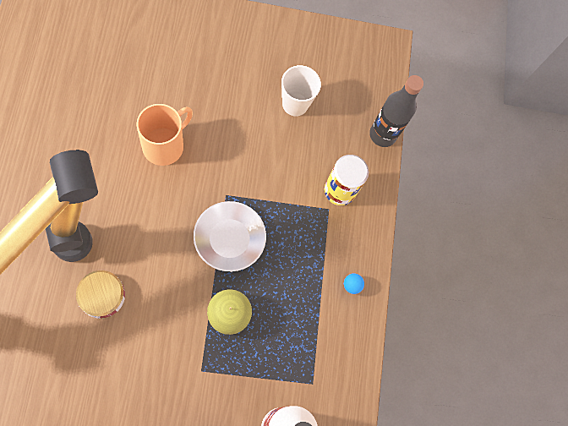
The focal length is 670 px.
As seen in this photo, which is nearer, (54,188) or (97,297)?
(54,188)

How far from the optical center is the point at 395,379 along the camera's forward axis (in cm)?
212.0

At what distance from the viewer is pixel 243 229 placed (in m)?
1.33

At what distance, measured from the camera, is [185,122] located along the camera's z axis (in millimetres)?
1347

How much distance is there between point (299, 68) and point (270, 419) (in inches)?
26.61

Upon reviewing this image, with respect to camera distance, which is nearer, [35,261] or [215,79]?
[35,261]

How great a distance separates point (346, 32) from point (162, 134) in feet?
1.53

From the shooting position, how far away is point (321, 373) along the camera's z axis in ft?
4.16

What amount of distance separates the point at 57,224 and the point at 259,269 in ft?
1.29

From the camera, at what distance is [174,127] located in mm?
1347

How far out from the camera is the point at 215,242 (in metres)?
1.31

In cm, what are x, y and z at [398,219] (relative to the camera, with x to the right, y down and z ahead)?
(38.7, 2.1, 227.6)

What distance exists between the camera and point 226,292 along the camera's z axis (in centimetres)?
122.9

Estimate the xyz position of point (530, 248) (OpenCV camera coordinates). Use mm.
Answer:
(842, 120, 2298)

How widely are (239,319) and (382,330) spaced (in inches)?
11.34

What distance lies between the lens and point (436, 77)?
2.45m

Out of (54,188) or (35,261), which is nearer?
(54,188)
